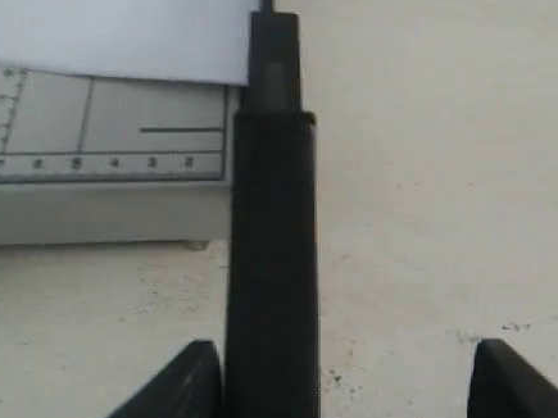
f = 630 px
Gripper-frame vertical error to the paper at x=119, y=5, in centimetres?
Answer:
It's 6.4 cm up in the gripper's frame.
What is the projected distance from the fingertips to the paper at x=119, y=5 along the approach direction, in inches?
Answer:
4.4 in in the pointing direction.
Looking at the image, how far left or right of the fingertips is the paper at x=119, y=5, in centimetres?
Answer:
About 7.2 cm to the left.
